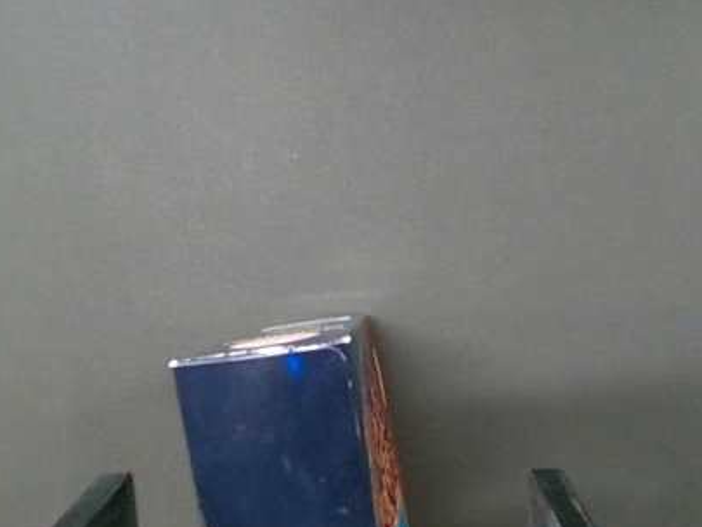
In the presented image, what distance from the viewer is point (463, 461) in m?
0.258

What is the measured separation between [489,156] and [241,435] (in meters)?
0.156

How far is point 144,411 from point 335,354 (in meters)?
0.150

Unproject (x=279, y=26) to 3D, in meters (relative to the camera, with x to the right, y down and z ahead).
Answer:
(-0.028, -0.093, 0.264)

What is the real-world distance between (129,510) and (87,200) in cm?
15.5

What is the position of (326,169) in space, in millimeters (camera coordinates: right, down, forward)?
(-9, -37, 262)

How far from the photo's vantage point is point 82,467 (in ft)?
0.881

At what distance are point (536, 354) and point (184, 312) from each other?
0.451 ft

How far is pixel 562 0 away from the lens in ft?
0.833

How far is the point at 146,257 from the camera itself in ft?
0.876

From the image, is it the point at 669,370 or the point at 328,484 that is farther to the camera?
the point at 669,370

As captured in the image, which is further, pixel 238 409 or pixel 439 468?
pixel 439 468

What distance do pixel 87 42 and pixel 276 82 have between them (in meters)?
0.077

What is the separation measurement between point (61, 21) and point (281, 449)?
208 mm

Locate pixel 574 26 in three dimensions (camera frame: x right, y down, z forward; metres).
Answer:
(0.086, -0.091, 0.254)

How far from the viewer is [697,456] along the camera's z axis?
252 millimetres

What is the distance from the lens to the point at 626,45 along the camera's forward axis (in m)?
0.252

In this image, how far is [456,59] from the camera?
10.18 inches

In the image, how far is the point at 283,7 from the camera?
0.264 m

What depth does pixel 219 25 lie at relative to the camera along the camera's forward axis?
26.6cm

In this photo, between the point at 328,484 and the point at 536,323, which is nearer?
the point at 328,484
